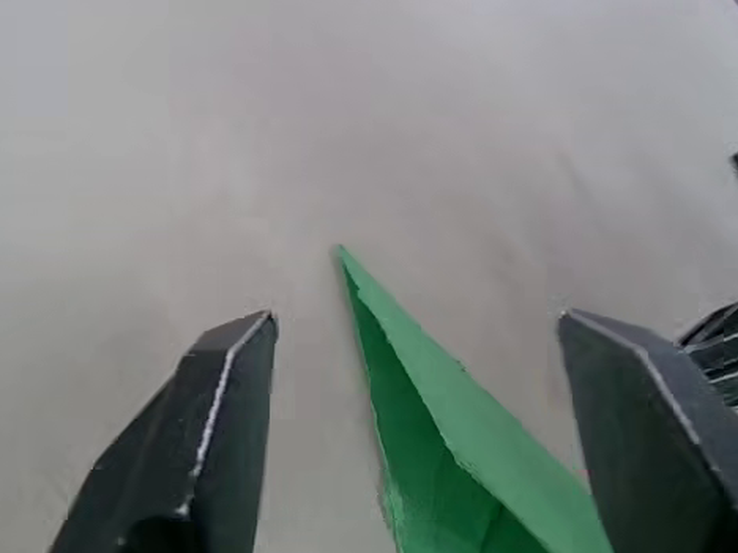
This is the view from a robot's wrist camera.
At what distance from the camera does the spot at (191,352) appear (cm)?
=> Looks like 7.8cm.
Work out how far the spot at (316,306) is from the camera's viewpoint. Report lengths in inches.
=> The spot at (316,306) sits about 6.4in away.
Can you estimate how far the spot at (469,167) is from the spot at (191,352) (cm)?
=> roughly 16.7cm
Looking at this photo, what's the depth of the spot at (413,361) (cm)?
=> The spot at (413,361) sits about 16.8cm away.
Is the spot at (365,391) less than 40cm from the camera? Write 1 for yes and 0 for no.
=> 1
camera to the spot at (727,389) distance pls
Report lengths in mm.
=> The spot at (727,389) sits about 168mm away.
